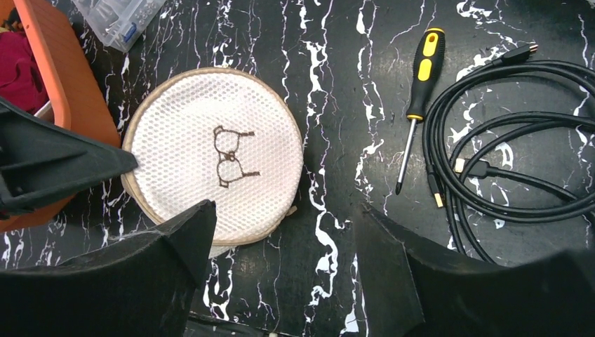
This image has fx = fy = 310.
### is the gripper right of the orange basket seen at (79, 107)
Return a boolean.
True

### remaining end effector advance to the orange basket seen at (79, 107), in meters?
0.236 m.

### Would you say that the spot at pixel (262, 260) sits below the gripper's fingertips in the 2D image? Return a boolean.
True.

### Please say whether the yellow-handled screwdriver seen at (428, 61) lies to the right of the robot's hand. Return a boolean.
True

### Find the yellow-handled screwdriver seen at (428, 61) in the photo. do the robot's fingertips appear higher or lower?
Lower.

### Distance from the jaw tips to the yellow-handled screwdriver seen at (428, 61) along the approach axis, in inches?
6.7 in.

